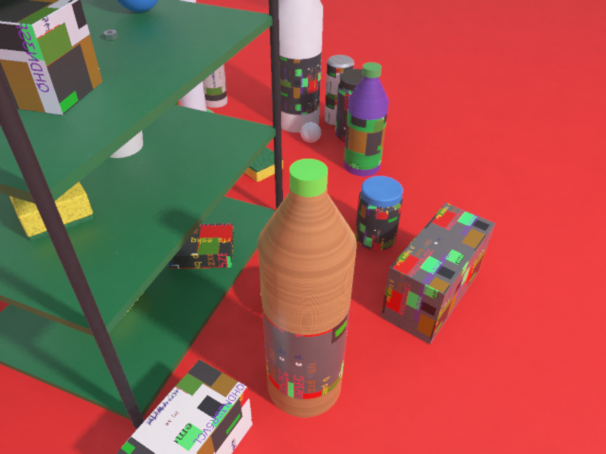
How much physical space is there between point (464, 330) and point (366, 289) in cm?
14.0

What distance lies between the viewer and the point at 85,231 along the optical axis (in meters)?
0.557

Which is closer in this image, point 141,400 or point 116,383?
point 116,383

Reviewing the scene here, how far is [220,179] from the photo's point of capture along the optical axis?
63.0 centimetres

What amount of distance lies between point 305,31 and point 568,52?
2.753ft

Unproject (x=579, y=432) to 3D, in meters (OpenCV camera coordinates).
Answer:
(0.307, 0.229, 0.564)

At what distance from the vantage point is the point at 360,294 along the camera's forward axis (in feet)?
2.332

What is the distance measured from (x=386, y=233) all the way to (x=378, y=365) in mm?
204

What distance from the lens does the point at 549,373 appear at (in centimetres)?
62.0

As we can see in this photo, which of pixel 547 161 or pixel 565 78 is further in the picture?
pixel 565 78

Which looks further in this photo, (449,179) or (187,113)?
(449,179)

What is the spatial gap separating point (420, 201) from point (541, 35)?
0.888 meters

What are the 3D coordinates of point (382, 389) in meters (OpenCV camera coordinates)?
(0.094, 0.193, 0.601)

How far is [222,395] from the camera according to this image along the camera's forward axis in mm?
506

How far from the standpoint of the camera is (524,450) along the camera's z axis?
0.548 metres

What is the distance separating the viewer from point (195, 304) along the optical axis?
0.682m

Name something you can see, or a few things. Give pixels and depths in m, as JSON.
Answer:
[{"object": "bottle", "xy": [365, 123], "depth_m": 0.848}, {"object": "ball", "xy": [311, 132], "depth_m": 0.975}]

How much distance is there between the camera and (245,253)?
0.756 metres
